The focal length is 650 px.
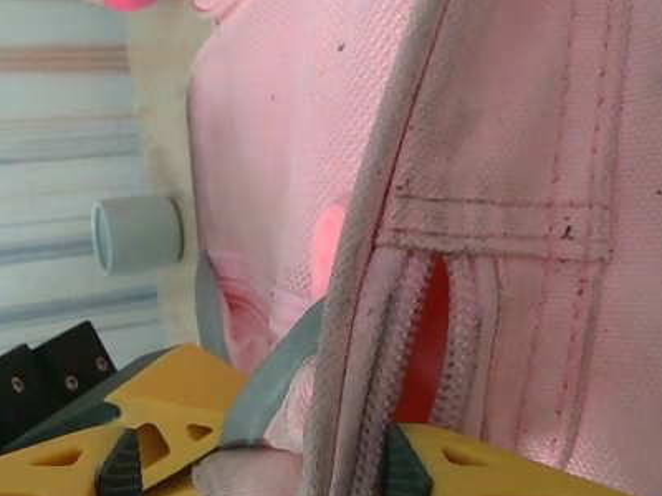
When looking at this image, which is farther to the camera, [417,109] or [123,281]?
[123,281]

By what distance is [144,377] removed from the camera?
0.559 feet

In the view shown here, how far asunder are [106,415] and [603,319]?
0.117m

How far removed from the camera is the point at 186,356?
182 millimetres

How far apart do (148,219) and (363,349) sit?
0.552 metres

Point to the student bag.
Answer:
(661, 157)

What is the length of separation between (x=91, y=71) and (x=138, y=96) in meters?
0.092

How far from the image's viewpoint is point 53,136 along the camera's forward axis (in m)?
0.730

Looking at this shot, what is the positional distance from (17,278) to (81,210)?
0.351 feet

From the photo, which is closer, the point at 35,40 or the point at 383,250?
the point at 383,250

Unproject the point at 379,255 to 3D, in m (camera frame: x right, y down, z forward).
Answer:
(0.007, 0.001, 0.091)

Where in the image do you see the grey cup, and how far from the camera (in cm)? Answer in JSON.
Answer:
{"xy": [134, 235], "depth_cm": 60.0}

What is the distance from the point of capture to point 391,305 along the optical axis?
0.301 feet

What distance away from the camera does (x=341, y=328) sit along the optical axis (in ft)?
0.299

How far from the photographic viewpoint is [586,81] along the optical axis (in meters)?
0.107

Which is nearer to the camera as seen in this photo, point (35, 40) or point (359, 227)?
point (359, 227)

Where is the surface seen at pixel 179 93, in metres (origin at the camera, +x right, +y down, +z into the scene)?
(-0.140, -0.144, 0.588)

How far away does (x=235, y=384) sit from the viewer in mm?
174

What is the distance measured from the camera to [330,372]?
0.089m
